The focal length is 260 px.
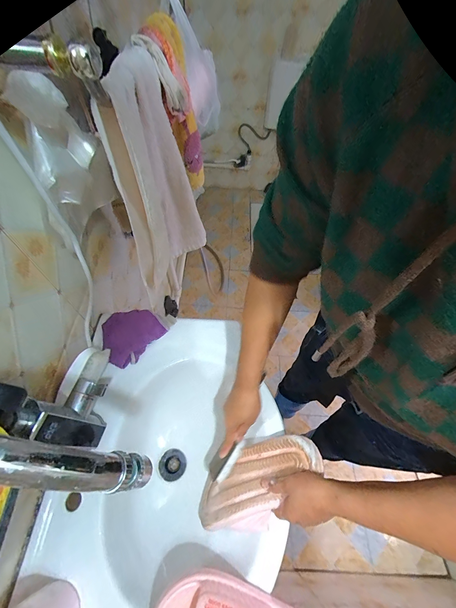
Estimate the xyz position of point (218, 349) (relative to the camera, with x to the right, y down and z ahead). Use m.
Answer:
(-0.021, 0.106, 0.595)

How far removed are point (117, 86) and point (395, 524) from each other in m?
0.583

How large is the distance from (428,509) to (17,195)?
2.473ft

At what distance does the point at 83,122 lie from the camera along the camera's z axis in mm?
535

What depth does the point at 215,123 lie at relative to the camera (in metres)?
0.735

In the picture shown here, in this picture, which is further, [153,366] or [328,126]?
[153,366]

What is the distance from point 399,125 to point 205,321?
51.4 cm

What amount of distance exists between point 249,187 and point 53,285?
2.102m

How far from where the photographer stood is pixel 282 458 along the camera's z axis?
1.462ft

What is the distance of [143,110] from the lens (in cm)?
33.1

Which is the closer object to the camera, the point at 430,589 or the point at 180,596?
the point at 180,596

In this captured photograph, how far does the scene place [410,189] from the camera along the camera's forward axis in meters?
0.169

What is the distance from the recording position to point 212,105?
0.684 m

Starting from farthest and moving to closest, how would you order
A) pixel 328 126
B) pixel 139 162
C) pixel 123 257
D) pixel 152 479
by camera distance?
1. pixel 123 257
2. pixel 152 479
3. pixel 139 162
4. pixel 328 126

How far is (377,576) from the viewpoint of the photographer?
35.50 inches

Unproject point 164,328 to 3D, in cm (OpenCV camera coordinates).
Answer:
(-14.7, 5.7, 59.6)

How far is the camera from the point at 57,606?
33.3 cm

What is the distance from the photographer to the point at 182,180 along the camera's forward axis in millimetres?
461

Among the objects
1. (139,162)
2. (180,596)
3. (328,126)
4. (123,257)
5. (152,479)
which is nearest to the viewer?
(328,126)

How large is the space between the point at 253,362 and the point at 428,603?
99.4cm

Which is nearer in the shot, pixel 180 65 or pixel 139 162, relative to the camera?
pixel 139 162

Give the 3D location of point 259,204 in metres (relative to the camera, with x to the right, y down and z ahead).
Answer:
(0.259, -0.823, 2.123)

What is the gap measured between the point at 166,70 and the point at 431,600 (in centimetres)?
147.4
